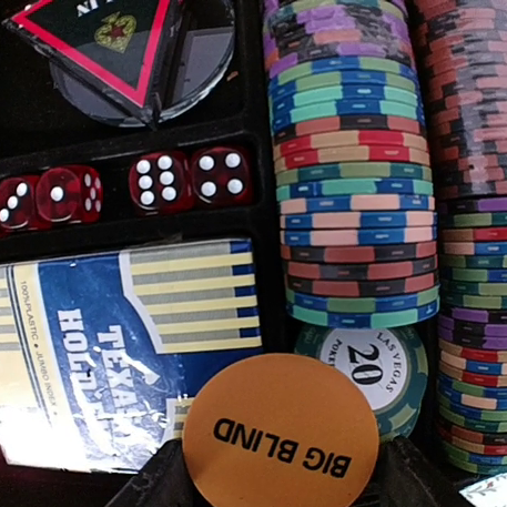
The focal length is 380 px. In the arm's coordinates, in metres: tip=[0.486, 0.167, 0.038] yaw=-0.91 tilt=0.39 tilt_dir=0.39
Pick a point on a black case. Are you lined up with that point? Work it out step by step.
Black case: at (10, 127)
Going straight down, the gripper lands at: (285, 457)
Error right in the image ≈ -0.089 m
Error up in the image ≈ 0.102 m
Image right, in the arm's axes = (cos(yaw), sin(yaw)) = (cos(-0.91), sin(-0.91)) = (0.614, -0.790)
Image up, in the arm's axes = (-sin(yaw), cos(yaw)) = (0.790, 0.614)
Move = error right × image right + error up × image up = -0.089 × (0.614, -0.790) + 0.102 × (0.790, 0.614) = (0.026, 0.133) m
Goal = tip + move = (0.486, 0.167) + (0.026, 0.133) = (0.512, 0.300) m
Distance to move = √(0.026² + 0.133²) = 0.136 m
Lined up (within 0.02 m)? 0.136 ≥ 0.02, so no
